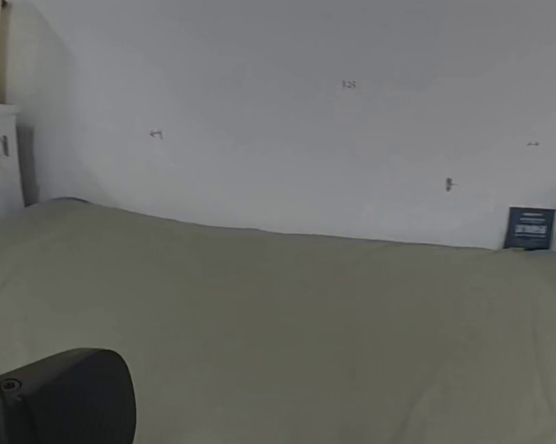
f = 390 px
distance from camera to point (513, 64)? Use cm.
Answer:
Roughly 95.6 cm.
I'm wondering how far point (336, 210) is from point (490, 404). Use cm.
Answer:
Estimated: 80.5 cm.
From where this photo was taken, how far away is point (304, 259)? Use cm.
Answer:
It's roughly 101.2 cm from the lens.
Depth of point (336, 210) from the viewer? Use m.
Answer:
1.223 m, roughly.
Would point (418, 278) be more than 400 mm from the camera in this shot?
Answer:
Yes.
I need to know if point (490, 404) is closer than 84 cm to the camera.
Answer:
Yes.
